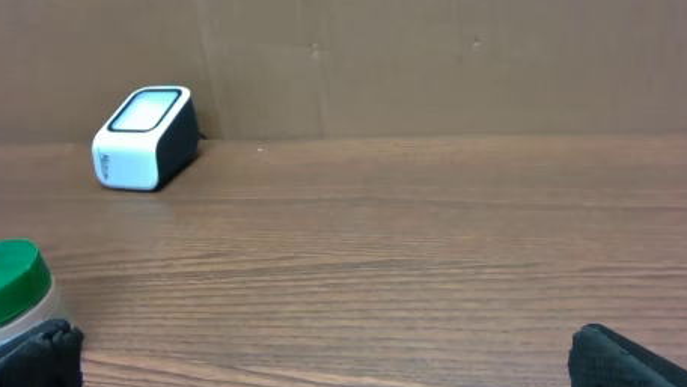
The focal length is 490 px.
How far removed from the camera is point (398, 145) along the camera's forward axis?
0.61m

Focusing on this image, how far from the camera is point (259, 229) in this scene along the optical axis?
47.2 centimetres

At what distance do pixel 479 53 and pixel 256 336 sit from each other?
0.40m

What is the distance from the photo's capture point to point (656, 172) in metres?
0.49

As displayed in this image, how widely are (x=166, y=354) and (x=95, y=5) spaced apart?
0.51 m

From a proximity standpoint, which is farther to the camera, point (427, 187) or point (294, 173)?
point (294, 173)

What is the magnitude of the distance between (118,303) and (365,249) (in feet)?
0.68

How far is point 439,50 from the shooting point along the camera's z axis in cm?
56.9

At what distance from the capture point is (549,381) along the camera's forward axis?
0.30 metres

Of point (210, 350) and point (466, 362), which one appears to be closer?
point (466, 362)

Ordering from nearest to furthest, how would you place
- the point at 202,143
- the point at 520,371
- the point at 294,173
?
the point at 520,371 < the point at 294,173 < the point at 202,143

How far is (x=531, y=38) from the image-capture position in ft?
1.78

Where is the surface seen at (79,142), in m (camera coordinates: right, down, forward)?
(-0.403, -0.078, 0.734)

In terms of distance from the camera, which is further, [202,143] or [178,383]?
[202,143]

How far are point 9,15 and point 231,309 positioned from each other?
59.2 centimetres

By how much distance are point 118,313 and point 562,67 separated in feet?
1.70

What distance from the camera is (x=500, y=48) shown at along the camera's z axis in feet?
1.82

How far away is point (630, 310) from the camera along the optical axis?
13.30 inches

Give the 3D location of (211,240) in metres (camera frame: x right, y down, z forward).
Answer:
(-0.125, 0.044, 0.464)

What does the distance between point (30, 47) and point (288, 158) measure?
42.8 centimetres

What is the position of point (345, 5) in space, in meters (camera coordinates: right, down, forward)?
(0.003, -0.221, 0.562)

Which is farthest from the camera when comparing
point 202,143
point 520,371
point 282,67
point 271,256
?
point 202,143

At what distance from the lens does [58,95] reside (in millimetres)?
721
